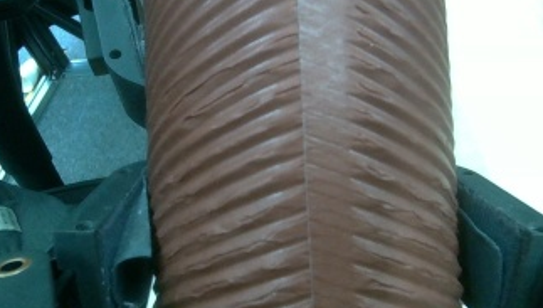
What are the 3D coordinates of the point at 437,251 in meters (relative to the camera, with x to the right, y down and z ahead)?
(0.029, 0.017, 0.065)

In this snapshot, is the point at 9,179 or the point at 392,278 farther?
the point at 9,179

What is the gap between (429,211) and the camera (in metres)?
0.065

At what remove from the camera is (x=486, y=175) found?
0.216 metres

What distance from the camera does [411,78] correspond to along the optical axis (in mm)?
68

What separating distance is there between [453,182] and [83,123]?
4.071 ft

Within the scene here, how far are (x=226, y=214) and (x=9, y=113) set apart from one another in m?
0.426

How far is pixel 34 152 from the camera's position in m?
0.426

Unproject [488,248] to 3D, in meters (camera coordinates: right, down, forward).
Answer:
(0.043, 0.019, 0.073)

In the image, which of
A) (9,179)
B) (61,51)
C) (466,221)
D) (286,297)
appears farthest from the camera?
(61,51)

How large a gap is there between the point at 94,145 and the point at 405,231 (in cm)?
115.6

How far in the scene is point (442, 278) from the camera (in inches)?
2.52

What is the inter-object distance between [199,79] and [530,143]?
234mm

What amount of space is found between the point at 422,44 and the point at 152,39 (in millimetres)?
56

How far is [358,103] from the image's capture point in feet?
0.200

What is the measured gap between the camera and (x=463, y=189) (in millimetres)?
81

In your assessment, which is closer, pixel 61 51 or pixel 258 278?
pixel 258 278

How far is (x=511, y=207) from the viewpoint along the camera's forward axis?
74 mm

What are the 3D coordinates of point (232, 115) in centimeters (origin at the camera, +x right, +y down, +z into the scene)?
(-0.7, -0.6, 6.1)

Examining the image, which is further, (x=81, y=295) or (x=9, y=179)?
(x=9, y=179)

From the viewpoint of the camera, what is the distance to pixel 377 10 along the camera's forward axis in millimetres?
65

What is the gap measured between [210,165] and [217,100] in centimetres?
1.1

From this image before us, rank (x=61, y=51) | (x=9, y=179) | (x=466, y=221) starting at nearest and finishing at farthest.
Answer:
(x=466, y=221), (x=9, y=179), (x=61, y=51)
